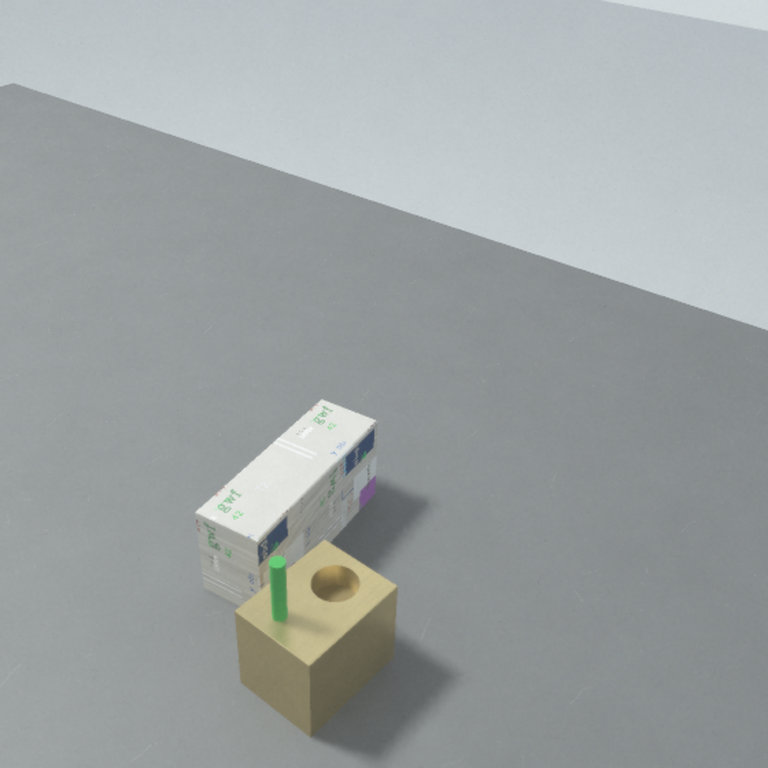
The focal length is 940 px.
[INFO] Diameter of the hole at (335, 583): 2.9 cm
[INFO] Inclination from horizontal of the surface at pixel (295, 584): 0 deg
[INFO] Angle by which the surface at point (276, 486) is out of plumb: 90 deg
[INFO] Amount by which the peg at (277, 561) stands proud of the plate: 4.3 cm
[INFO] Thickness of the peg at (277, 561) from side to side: 0.9 cm
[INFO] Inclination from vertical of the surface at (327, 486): 0 deg
